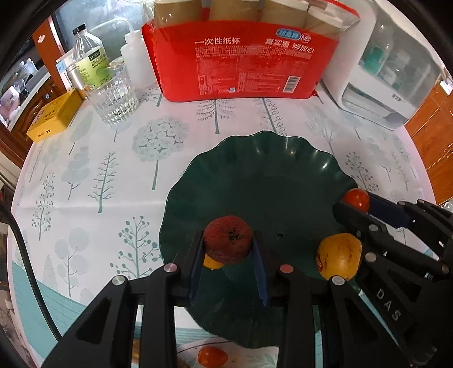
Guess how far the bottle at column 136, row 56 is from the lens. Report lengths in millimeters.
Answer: Approximately 212 mm.
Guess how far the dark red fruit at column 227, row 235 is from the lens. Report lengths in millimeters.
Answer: Approximately 104 mm.
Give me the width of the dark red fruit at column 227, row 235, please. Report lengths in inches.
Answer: Just about 1.2 in.
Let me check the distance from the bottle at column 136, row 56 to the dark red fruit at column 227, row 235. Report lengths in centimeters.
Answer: I get 33.4 cm.
